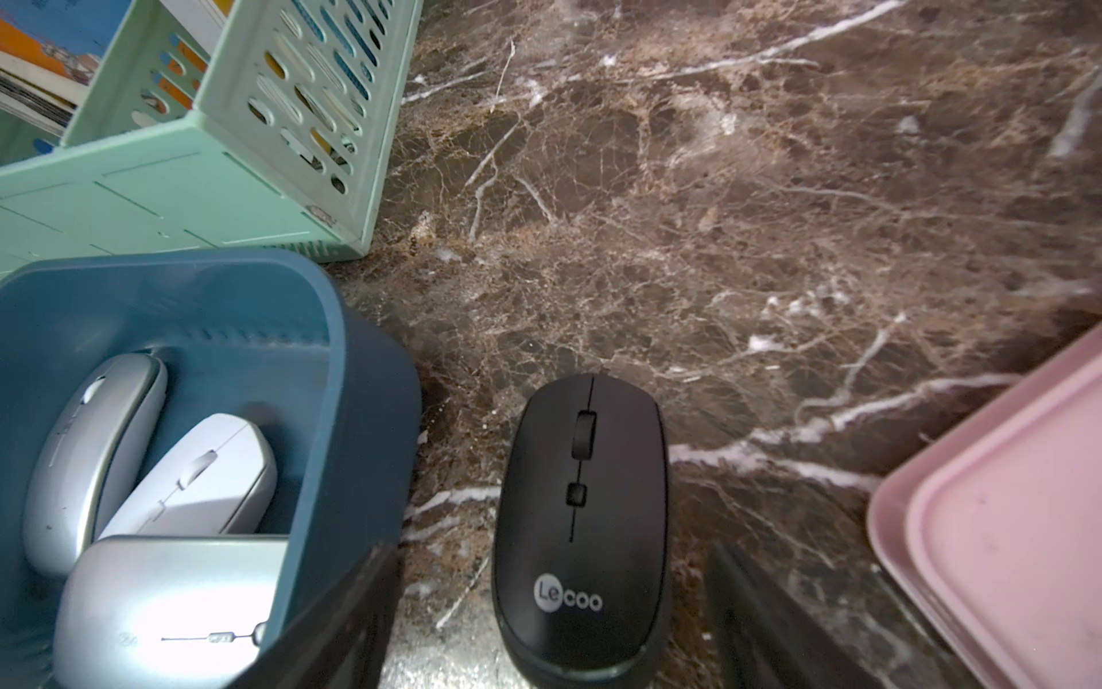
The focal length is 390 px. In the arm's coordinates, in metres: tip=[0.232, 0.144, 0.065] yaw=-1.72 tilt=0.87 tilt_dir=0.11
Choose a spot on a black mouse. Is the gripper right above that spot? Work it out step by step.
Black mouse: at (583, 510)
Going straight down, the gripper lands at: (572, 555)
Offset right in the image ~ 0.003 m
Offset up in the image ~ 0.012 m
Image right, in the arm's axes = (cos(yaw), sin(yaw)) = (cos(-1.72), sin(-1.72)) = (-0.149, -0.989)
Image up, in the arm's axes = (-sin(yaw), cos(yaw)) = (0.989, -0.149)
Move = offset right * image right + offset up * image up = 0.003 * (-0.149, -0.989) + 0.012 * (0.989, -0.149) = (0.011, -0.005) m
Target = tip + move = (0.232, 0.144) + (0.011, -0.005) = (0.243, 0.139) m
Distance to move = sqrt(0.011**2 + (-0.005)**2) = 0.012 m
Lined up (within 0.02 m)? 0.012 < 0.02, so yes
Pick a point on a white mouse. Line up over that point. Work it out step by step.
White mouse: at (204, 494)
Going straight down, the gripper lands at: (572, 555)
Offset right in the image ~ -0.163 m
Offset up in the image ~ 0.015 m
Image right, in the arm's axes = (cos(yaw), sin(yaw)) = (cos(-1.72), sin(-1.72)) = (-0.149, -0.989)
Image up, in the arm's axes = (-sin(yaw), cos(yaw)) = (0.989, -0.149)
Move = offset right * image right + offset up * image up = -0.163 * (-0.149, -0.989) + 0.015 * (0.989, -0.149) = (0.039, 0.159) m
Target = tip + move = (0.232, 0.144) + (0.039, 0.159) = (0.271, 0.303) m
Distance to move = sqrt(0.039**2 + 0.159**2) = 0.164 m
Lined up before moving (within 0.02 m)? 0.164 >= 0.02, so no
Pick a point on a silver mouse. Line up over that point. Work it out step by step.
Silver mouse: at (89, 460)
Going straight down, the gripper lands at: (572, 555)
Offset right in the image ~ -0.246 m
Offset up in the image ~ 0.029 m
Image right, in the arm's axes = (cos(yaw), sin(yaw)) = (cos(-1.72), sin(-1.72)) = (-0.149, -0.989)
Image up, in the arm's axes = (-sin(yaw), cos(yaw)) = (0.989, -0.149)
Move = offset right * image right + offset up * image up = -0.246 * (-0.149, -0.989) + 0.029 * (0.989, -0.149) = (0.065, 0.239) m
Target = tip + move = (0.232, 0.144) + (0.065, 0.239) = (0.297, 0.383) m
Distance to move = sqrt(0.065**2 + 0.239**2) = 0.248 m
Lined up before moving (within 0.02 m)? 0.248 >= 0.02, so no
